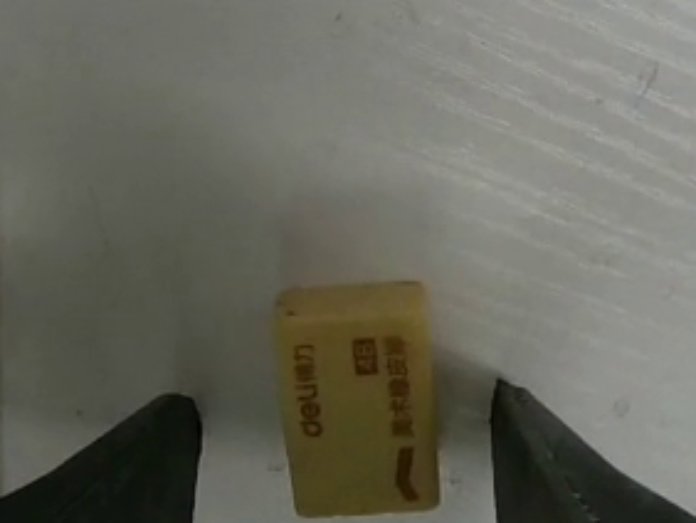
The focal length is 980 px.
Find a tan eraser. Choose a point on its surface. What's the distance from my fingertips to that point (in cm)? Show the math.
Where the fingertips would meet: pixel (343, 412), depth ~ 14.9 cm
Tan eraser: pixel (359, 413), depth ~ 13.7 cm
Ahead = object depth - fingertip depth = 13.7 - 14.9 = -1.2 cm
Right of the fingertips ~ 0.3 cm
Down from the fingertips ~ -0.1 cm
Total distance = sqrt(ahead**2 + right**2 + down**2) = sqrt((-1.2)**2 + 0.3**2 + (-0.1)**2) = 1.2 cm
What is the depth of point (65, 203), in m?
0.139
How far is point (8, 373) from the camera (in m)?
0.149
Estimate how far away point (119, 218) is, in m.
0.139
